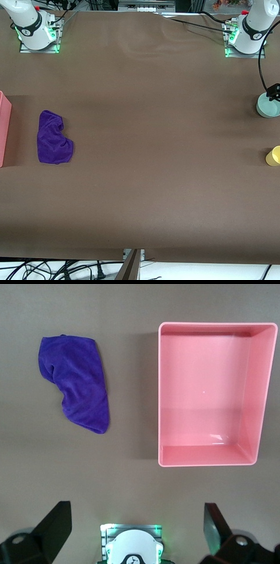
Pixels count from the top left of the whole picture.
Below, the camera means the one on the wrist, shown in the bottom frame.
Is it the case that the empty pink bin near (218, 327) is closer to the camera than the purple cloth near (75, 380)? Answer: Yes
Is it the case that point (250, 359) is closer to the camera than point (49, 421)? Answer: Yes
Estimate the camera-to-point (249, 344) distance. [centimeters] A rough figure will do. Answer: 53 centimeters
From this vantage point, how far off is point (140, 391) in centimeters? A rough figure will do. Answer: 58 centimeters
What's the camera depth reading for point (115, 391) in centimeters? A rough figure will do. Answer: 59 centimeters
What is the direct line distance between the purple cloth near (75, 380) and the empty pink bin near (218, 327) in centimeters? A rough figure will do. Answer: 35 centimeters
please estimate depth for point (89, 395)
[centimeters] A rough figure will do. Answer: 56 centimeters
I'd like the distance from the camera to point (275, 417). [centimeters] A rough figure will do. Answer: 59 centimeters
